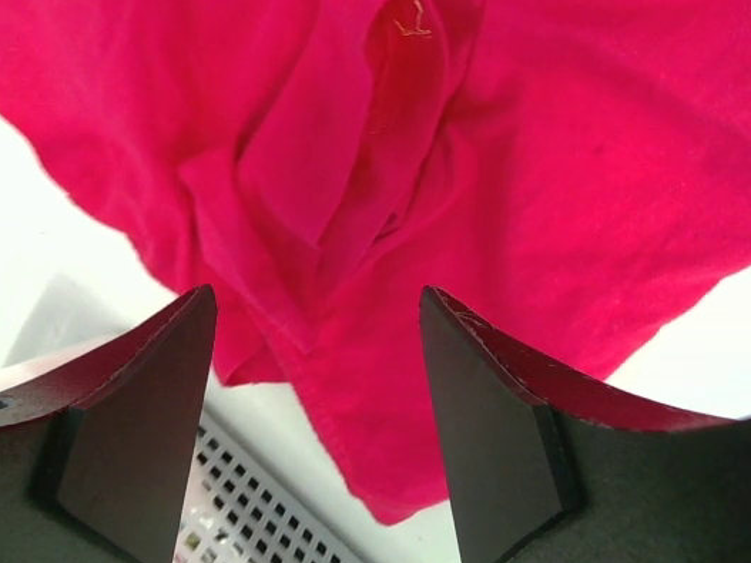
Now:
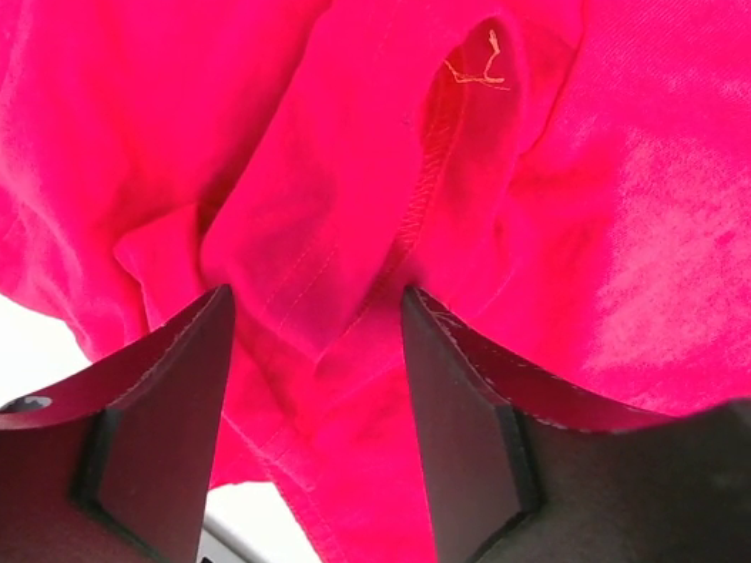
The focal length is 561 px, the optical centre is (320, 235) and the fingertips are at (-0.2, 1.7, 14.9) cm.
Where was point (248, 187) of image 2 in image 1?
[273, 120]
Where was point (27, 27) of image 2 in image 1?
[129, 10]
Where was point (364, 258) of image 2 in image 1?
[345, 166]
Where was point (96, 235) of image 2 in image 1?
[165, 158]
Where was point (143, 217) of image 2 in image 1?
[199, 145]
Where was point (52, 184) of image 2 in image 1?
[136, 122]
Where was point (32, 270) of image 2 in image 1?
[113, 191]
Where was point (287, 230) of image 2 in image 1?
[298, 149]
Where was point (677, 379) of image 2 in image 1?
[574, 261]
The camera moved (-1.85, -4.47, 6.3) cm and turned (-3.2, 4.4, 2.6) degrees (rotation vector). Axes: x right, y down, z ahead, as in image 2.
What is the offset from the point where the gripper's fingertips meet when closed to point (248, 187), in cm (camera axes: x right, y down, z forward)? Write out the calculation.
Match in image 1: (273, 120)
Lens distortion: small
With the camera's turn undone = (273, 120) rotated by (3.2, -4.4, -2.6) degrees = (222, 89)
Disparity in y = 89 - 187 = -98 px
Pixels from centre = 89 - 235 = -146 px
Depth = (focal length · move down - pixels from centre · move ahead) / disparity = (561 · (-4.47) - (-146) · 6.3) / (-98) = (-2507.67 - (-919.8)) / (-98) = -1587.87 / (-98) = 16.2 cm
Right of the camera = (x - centre x) · depth / focal length = (248 - 320) · 16.2 / 561 = -2.1 cm
Down from the camera = (y - centre y) · depth / focal length = (187 - 235) · 16.2 / 561 = -1.4 cm
Offset = (right, down, depth) - fingertips = (-2.1, -1.4, 16.2) - (-0.2, 1.7, 14.9) = (-1.9, -3.1, 1.3) cm
If I closed now, would that point be between the fingertips? no
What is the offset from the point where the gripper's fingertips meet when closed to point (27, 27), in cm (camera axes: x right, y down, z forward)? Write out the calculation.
Match in image 1: (129, 10)
Lens distortion: small
With the camera's turn undone = (129, 10) rotated by (3.2, -4.4, -2.6) degrees = (63, -24)
Disparity in y = -24 - 27 = -51 px
Pixels from centre = -24 - 235 = -259 px
Depth = (focal length · move down - pixels from centre · move ahead) / disparity = (561 · (-4.47) - (-259) · 6.3) / (-51) = (-2507.67 - (-1631.7)) / (-51) = -875.97 / (-51) = 17.2 cm
Right of the camera ≈ -9.1 cm
Down from the camera ≈ -6.5 cm
Offset = (right, down, depth) - fingertips = (-9.1, -6.5, 17.2) - (-0.2, 1.7, 14.9) = (-8.9, -8.2, 2.3) cm
If I closed now, would that point be between the fingertips? no
